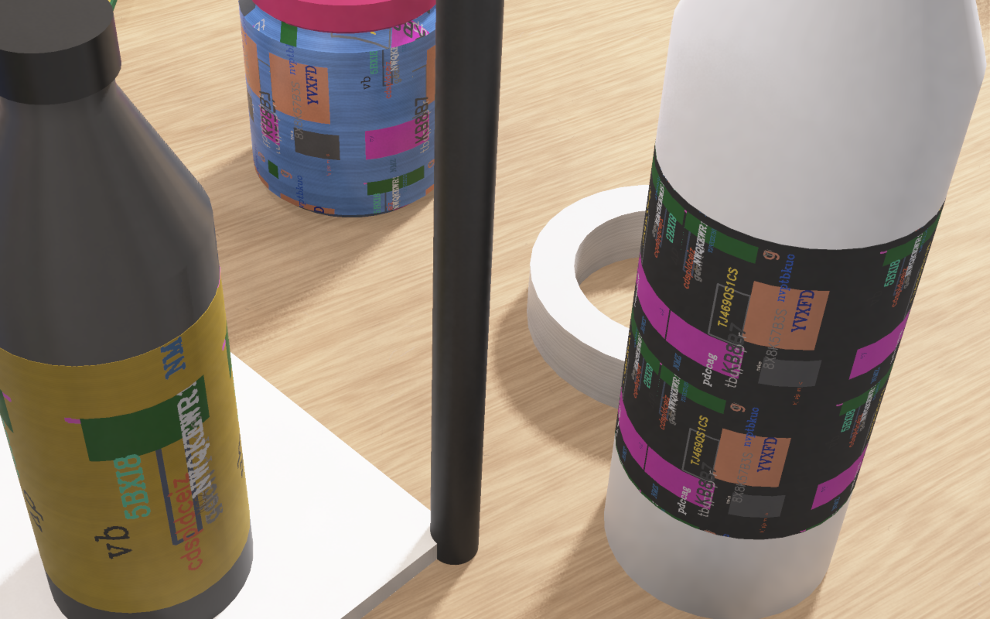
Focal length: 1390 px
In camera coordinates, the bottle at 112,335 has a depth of 33.2 centimetres.
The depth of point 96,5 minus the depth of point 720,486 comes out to -8.4 centimetres.
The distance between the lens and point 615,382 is 49.6 centimetres.
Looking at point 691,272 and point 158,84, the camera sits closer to point 691,272.
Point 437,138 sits 34.2 centimetres from the camera.
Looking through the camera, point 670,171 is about 35.2 centimetres away.
